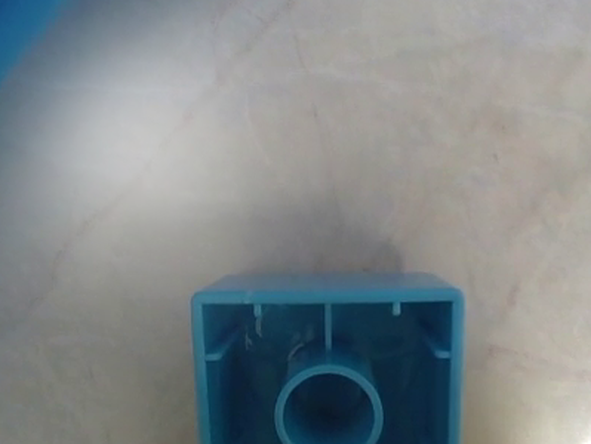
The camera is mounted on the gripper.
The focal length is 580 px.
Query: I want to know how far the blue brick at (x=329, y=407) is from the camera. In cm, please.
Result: The blue brick at (x=329, y=407) sits 8.1 cm from the camera.
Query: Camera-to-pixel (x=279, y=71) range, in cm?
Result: The camera sees pixel (x=279, y=71) at a depth of 9.2 cm.
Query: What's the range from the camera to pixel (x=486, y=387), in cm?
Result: Looking through the camera, pixel (x=486, y=387) is about 9.0 cm away.
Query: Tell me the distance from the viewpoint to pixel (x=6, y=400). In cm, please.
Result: From where the picture was taken, pixel (x=6, y=400) is about 9.4 cm away.
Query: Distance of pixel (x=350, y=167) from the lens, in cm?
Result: In camera coordinates, pixel (x=350, y=167) has a depth of 9.1 cm.
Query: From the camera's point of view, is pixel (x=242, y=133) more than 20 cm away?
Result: no
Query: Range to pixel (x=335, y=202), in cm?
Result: The camera sees pixel (x=335, y=202) at a depth of 9.1 cm.
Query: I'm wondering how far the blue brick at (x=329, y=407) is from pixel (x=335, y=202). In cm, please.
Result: Measured point to point, pixel (x=335, y=202) and the blue brick at (x=329, y=407) are 3.1 cm apart.
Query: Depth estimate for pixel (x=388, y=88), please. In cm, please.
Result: Along the camera's viewing axis, pixel (x=388, y=88) is 9.1 cm out.
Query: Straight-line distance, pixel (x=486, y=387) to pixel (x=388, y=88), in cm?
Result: Measured point to point, pixel (x=486, y=387) and pixel (x=388, y=88) are 5.0 cm apart.
